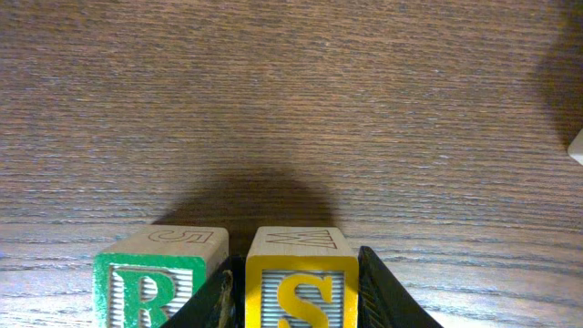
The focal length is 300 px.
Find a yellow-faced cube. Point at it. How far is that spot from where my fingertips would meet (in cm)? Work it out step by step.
Where the fingertips would meet: at (288, 269), depth: about 9.5 cm
Yellow-faced cube: at (302, 261), depth: about 7.8 cm
Ahead = object depth - fingertip depth = 7.8 - 9.5 = -1.7 cm
Right of the fingertips: about 0.4 cm
Down from the fingertips: about -0.8 cm
Total distance = sqrt(ahead^2 + right^2 + down^2) = sqrt((-1.7)^2 + 0.4^2 + (-0.8)^2) = 1.9 cm
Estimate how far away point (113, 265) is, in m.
0.08
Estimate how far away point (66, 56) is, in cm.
10.7
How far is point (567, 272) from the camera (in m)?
0.11
